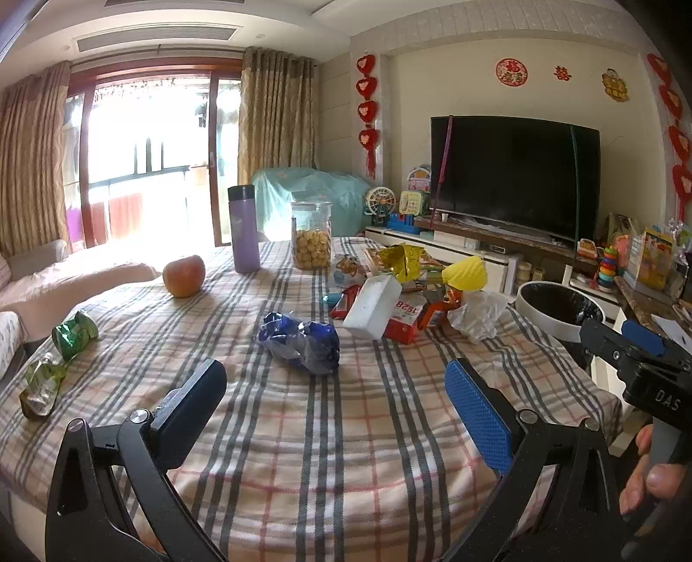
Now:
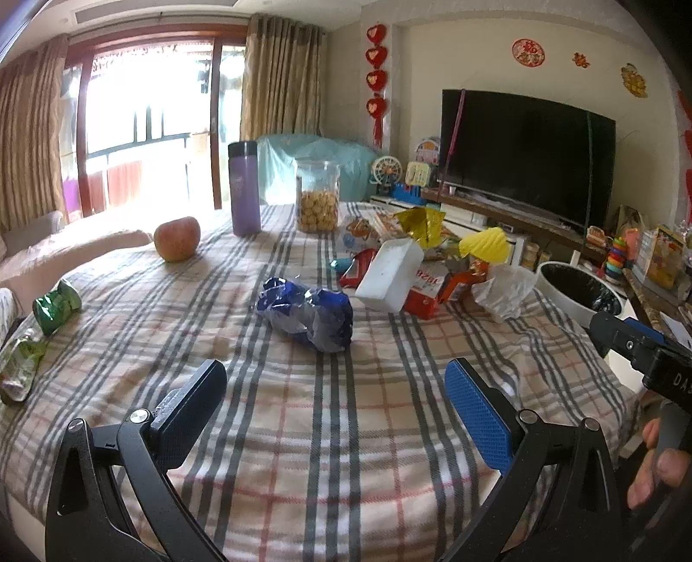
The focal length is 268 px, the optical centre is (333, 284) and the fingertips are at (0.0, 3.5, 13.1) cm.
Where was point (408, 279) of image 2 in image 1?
[387, 310]
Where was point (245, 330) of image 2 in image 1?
[249, 358]
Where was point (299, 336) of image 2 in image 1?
[294, 361]
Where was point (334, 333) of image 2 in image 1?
[324, 359]
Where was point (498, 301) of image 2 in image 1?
[471, 325]
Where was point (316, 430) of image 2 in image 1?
[308, 436]
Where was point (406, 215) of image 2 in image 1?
[387, 253]
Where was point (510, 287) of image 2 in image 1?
[482, 311]
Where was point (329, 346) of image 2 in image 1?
[319, 369]
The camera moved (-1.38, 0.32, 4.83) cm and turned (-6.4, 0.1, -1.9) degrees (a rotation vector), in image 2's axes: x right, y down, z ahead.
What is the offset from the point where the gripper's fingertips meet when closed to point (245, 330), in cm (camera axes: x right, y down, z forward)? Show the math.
In image 1: (249, 358)
Lens distortion: small
Without the rotation = (249, 358) rotated by (6.4, -0.1, 1.9) degrees = (249, 324)
Disparity in y = 324 - 330 = -6 px, too small to triangulate
Depth ≈ 26.2 cm
Right of the camera ≈ -9.0 cm
Down from the camera ≈ 4.7 cm
Offset = (right, down, depth) - fingertips = (-9.0, 4.7, 26.2) - (0.0, 3.5, 13.1) = (-9.0, 1.2, 13.1) cm
Would the fingertips close on that exact spot? no
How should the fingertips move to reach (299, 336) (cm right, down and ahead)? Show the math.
In image 1: (294, 361)
Lens distortion: small
Without the rotation = (294, 361) rotated by (6.4, -0.1, 1.9) degrees = (293, 328)
Disparity in y = 328 - 336 = -8 px, too small to triangulate
Depth ≈ 23.8 cm
Right of the camera = (x - centre x) * depth / focal length = (299 - 333) * 23.8 / 268 = -3.0 cm
Down from the camera = (y - centre y) * depth / focal length = (336 - 284) * 23.8 / 268 = 4.6 cm
Offset = (right, down, depth) - fingertips = (-3.0, 4.6, 23.8) - (0.0, 3.5, 13.1) = (-3.0, 1.1, 10.7) cm
Would the fingertips close on that exact spot? no
